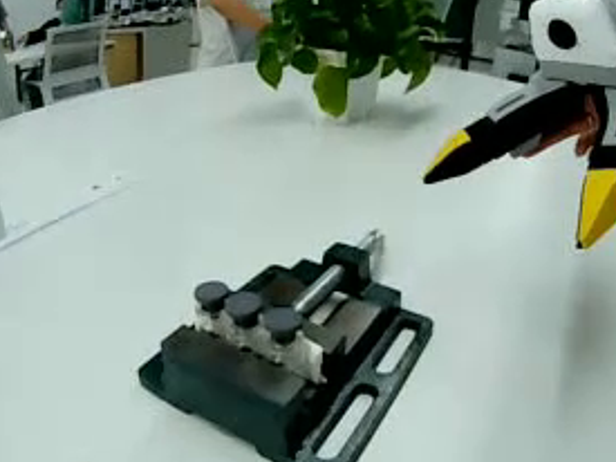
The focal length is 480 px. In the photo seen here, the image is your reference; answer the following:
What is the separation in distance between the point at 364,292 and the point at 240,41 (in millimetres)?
1683

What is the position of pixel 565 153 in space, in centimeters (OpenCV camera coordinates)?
(49.5, -16.2, 81.7)

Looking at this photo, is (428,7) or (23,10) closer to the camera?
(428,7)

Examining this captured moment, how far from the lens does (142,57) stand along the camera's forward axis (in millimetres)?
4714

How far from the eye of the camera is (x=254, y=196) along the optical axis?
52.9 centimetres

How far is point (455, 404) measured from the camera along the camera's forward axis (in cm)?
26.0

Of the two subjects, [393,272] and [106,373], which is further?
[393,272]

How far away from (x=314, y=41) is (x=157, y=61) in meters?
4.680

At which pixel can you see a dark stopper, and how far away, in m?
[247, 301], 0.237 m

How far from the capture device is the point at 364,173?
0.613 meters

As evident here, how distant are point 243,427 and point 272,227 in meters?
0.259

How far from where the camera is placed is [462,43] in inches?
78.58

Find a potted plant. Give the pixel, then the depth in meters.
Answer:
(348, 19), 0.749 meters

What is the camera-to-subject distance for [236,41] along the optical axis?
175.4 centimetres

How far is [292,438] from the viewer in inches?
8.51

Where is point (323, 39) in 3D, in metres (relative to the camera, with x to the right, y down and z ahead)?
(0.020, -0.328, 0.763)

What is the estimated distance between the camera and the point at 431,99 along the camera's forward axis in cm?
115.8

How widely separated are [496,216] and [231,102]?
2.159ft

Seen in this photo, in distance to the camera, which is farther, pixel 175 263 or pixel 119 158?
pixel 119 158
